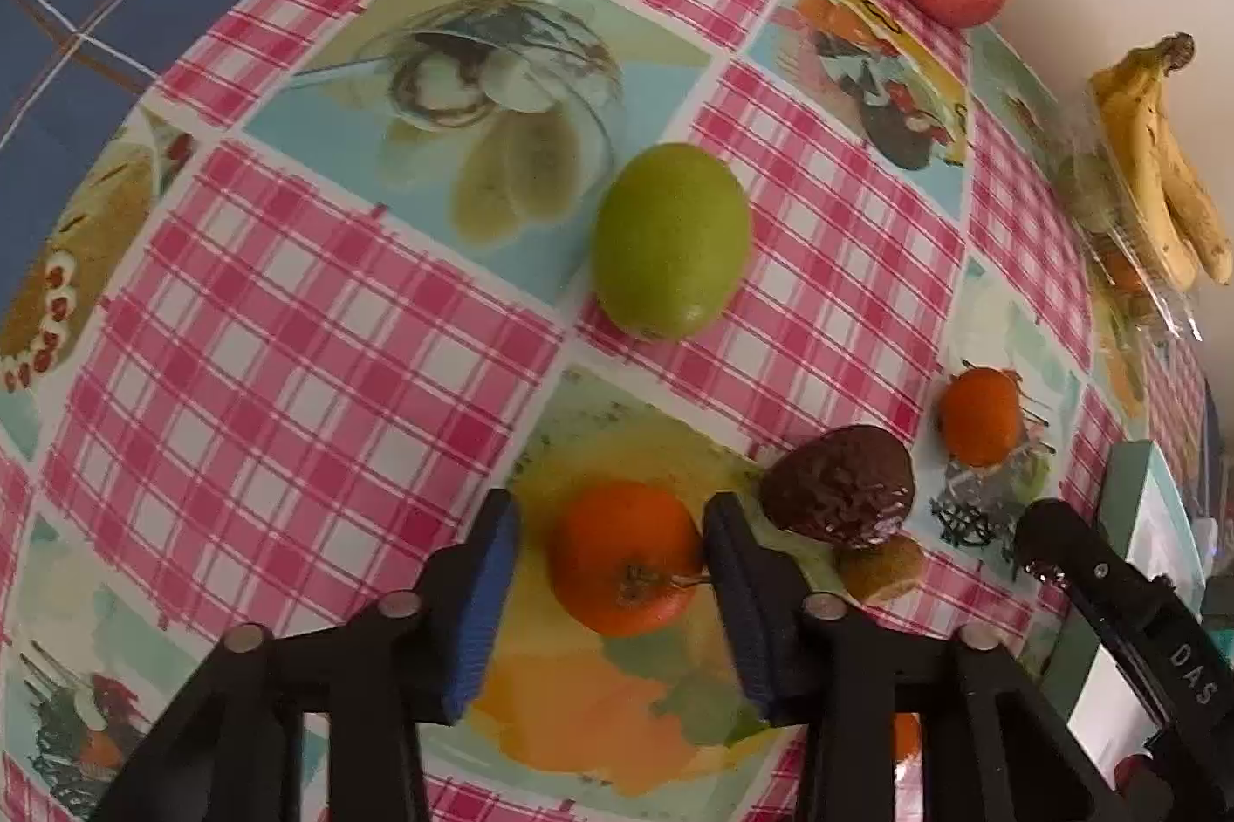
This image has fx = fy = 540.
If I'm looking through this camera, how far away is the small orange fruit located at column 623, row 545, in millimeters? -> The depth is 104 mm.
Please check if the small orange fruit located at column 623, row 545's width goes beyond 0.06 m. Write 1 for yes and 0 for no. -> 0
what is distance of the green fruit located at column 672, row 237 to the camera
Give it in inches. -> I'd estimate 4.5 in.
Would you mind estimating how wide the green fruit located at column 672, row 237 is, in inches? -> Somewhere near 1.5 in.
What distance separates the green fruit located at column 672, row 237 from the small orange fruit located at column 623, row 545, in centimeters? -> Approximately 6.5 cm.
